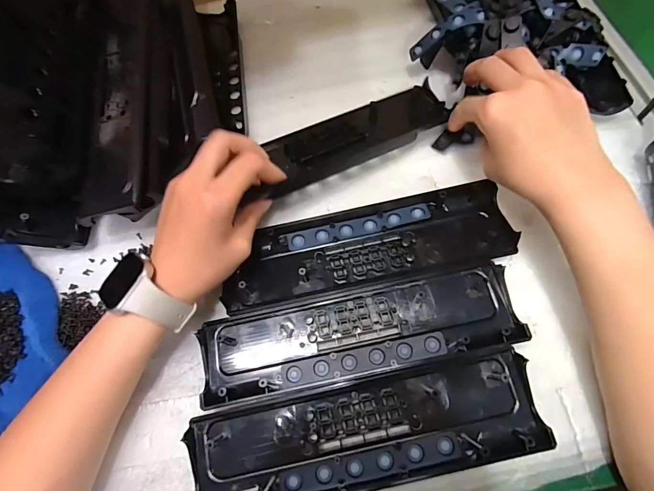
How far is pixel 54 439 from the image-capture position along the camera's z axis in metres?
0.228

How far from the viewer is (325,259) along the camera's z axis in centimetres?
32.1

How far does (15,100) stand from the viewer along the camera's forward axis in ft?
1.048

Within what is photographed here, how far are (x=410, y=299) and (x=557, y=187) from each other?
131 mm

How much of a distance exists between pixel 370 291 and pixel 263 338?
0.316ft

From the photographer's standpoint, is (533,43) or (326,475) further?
(533,43)

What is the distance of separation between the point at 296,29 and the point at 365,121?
0.170m

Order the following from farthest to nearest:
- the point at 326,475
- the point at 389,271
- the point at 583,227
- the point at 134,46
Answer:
the point at 134,46 → the point at 389,271 → the point at 326,475 → the point at 583,227

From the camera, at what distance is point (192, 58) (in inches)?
13.80

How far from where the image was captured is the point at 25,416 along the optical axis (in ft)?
0.797

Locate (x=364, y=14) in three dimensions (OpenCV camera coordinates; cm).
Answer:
(4.4, -27.7, 43.9)

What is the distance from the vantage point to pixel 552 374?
0.905 ft

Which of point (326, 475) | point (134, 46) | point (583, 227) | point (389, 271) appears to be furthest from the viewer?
point (134, 46)

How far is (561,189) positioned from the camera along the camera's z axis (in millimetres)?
238

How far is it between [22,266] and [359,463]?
0.346 meters

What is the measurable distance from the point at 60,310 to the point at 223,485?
204 millimetres

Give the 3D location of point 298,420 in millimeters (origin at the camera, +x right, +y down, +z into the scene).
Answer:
(-21, 130, 272)

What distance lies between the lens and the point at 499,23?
333mm

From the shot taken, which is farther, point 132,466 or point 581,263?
point 132,466

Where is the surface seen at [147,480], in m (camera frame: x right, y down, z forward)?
(-0.130, 0.171, 0.266)

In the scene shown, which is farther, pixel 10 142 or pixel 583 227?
pixel 10 142

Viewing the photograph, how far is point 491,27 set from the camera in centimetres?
33.2

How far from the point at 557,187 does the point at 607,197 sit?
0.092 ft
